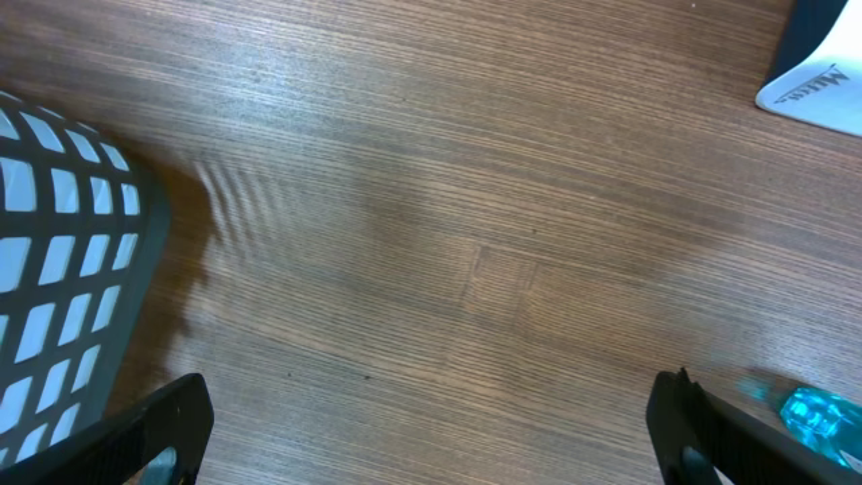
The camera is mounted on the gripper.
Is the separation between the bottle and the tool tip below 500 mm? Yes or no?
Yes
